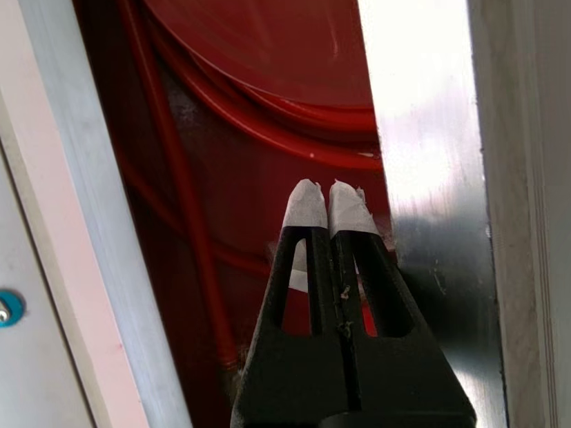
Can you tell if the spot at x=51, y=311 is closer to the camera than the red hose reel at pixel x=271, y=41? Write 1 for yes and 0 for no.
0
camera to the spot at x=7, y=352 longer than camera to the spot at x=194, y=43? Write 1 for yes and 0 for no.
1
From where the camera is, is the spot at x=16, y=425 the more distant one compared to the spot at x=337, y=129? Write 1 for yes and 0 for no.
1
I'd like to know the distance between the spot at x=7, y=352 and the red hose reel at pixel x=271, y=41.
19.5 inches
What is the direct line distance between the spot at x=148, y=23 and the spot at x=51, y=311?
14.7 inches
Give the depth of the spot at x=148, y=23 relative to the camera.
16.4 inches
